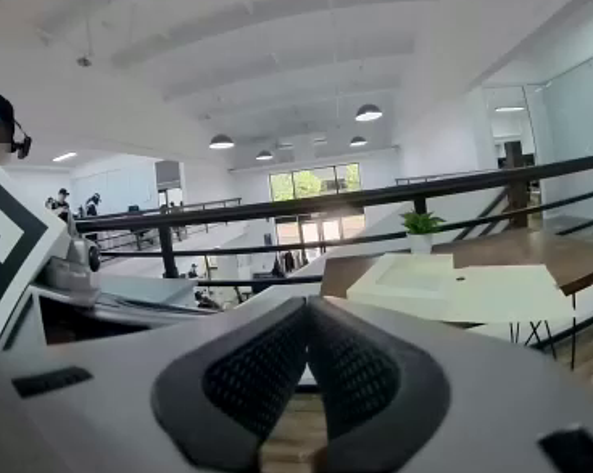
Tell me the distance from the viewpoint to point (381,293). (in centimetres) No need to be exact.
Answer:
59 centimetres
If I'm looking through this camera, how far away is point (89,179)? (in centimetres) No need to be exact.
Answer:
575 centimetres
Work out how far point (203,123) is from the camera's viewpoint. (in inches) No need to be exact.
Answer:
227 inches
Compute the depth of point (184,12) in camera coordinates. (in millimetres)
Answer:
2269 millimetres
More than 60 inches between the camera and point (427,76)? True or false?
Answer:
True
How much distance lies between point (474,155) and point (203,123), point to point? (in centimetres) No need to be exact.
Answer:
617 centimetres
